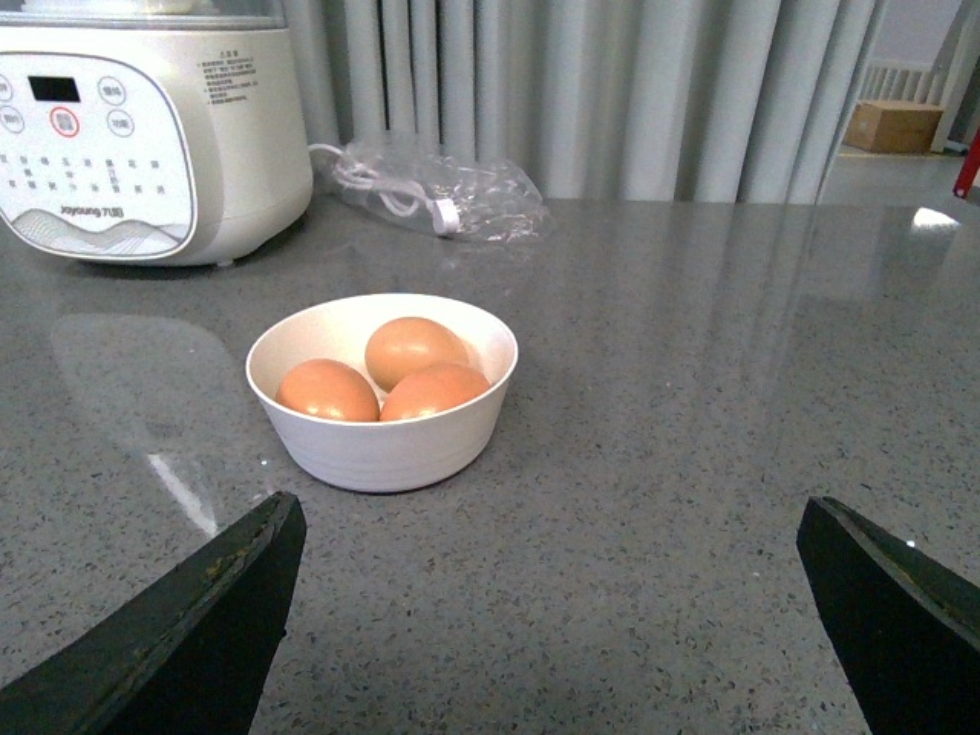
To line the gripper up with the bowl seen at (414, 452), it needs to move 4 cm to the left.
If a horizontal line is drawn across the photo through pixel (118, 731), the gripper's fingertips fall above it.
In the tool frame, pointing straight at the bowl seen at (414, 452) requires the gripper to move down.
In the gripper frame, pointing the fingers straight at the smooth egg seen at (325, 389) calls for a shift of 8 cm to the left and 6 cm down.
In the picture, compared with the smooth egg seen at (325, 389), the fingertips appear lower.
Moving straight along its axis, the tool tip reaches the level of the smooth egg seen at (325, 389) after 14 cm.
